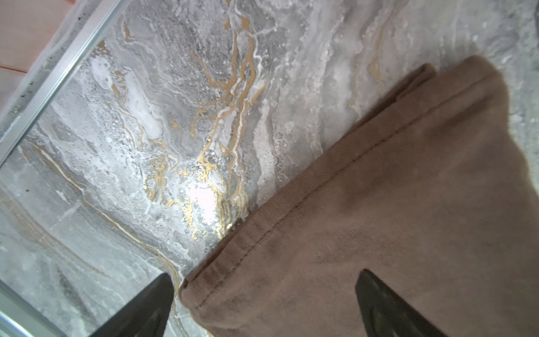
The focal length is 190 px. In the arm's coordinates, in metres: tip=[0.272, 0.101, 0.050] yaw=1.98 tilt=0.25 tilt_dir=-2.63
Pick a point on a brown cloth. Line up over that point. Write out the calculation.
Brown cloth: at (416, 204)
Where the gripper would land: (263, 250)
Offset right in the image ≈ 0.099 m
Offset up in the image ≈ 0.026 m
Image right, in the arm's axes = (cos(yaw), sin(yaw)) = (cos(1.98), sin(1.98)) = (-0.398, 0.917)
Image up, in the arm's axes = (-sin(yaw), cos(yaw)) = (-0.917, -0.398)
Move = offset right * image right + offset up * image up = 0.099 * (-0.398, 0.917) + 0.026 * (-0.917, -0.398) = (-0.063, 0.080) m
New position = tip + move = (0.272, 0.101) + (-0.063, 0.080) = (0.209, 0.181) m
Distance to move = sqrt((-0.063)^2 + 0.080^2) = 0.102 m
Lined up to begin with (within 0.02 m)? 0.102 >= 0.02, so no
